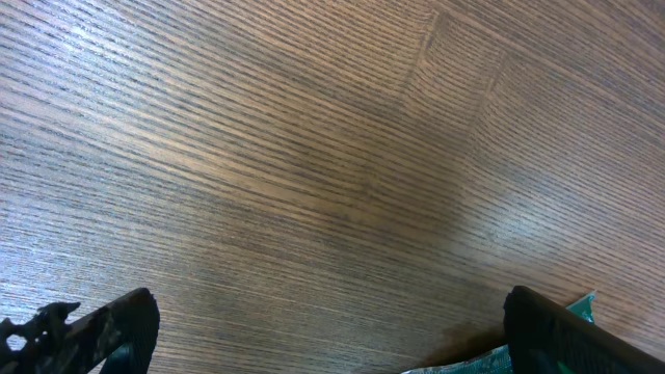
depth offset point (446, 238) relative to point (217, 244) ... 2.5 centimeters
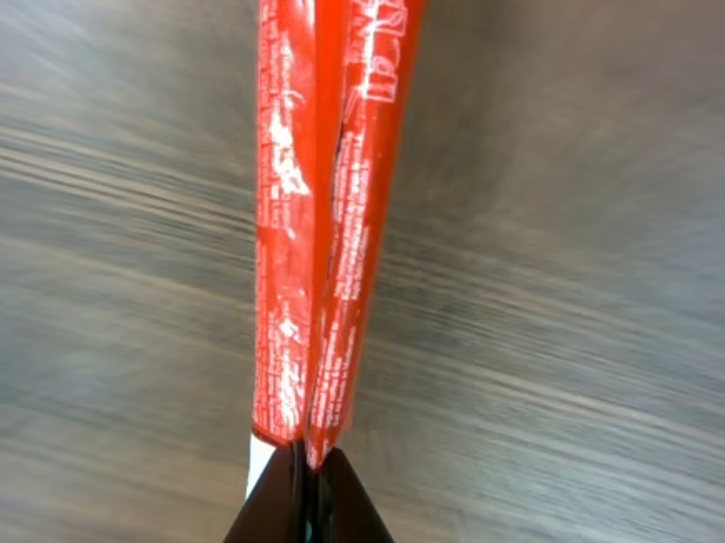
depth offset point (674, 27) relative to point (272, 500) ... 3.4 centimeters
